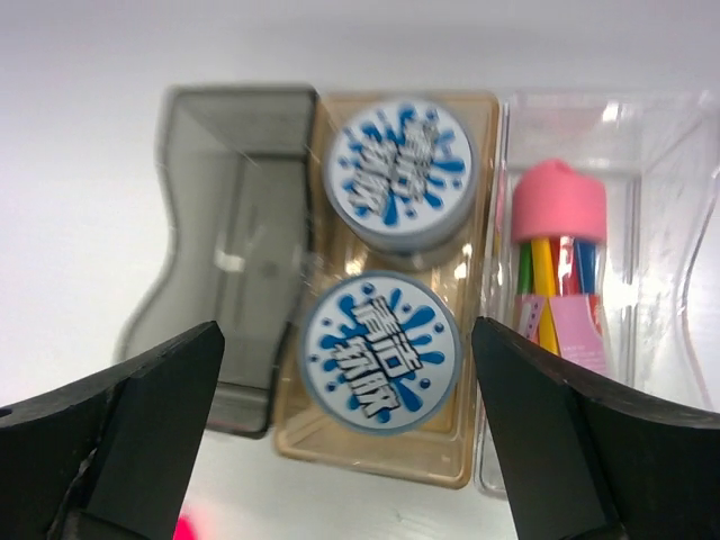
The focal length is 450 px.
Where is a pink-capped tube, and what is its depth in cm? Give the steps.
Pixel: (559, 203)
Edge pixels: (517, 267), (603, 266)
Size in the image = sqrt((603 - 517)^2 + (267 - 266)^2) = 86 px
True size ≈ 4.0 cm
Distance = focal length * true size / size in the image = 450 * 4.0 / 86 = 20.9 cm
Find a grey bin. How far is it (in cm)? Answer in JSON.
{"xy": [242, 169], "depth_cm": 28.0}
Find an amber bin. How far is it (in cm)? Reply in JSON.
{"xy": [383, 456], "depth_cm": 17.7}
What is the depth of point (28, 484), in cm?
6.5
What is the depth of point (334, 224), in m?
0.216
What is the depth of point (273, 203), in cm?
27.2
